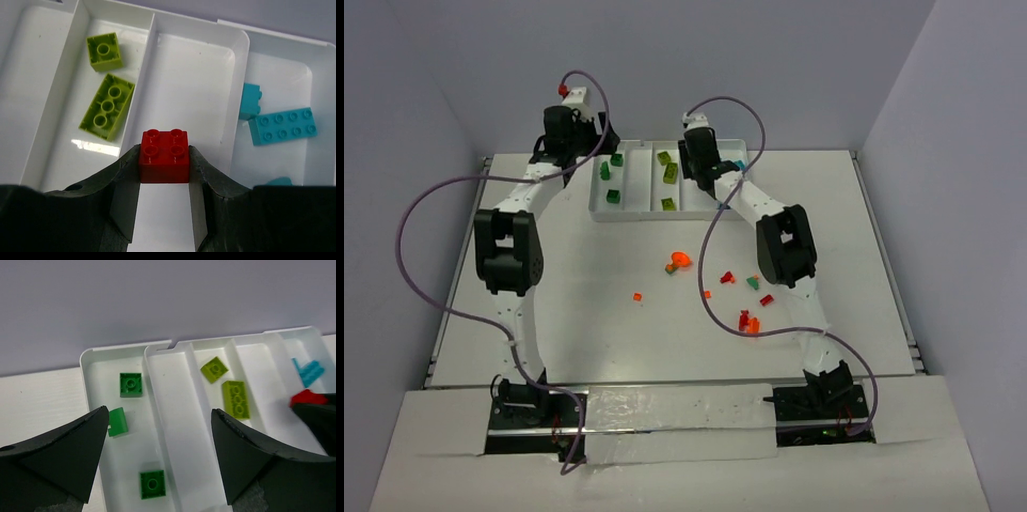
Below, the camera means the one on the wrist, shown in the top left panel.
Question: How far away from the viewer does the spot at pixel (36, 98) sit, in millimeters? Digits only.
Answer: 225

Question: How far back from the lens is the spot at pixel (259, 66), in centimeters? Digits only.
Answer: 24.5

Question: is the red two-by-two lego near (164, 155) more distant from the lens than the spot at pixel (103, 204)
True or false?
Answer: true

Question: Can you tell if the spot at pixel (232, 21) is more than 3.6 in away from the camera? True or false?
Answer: true

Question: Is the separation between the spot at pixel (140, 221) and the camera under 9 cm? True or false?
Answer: false

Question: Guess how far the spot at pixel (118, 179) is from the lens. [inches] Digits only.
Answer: 3.4

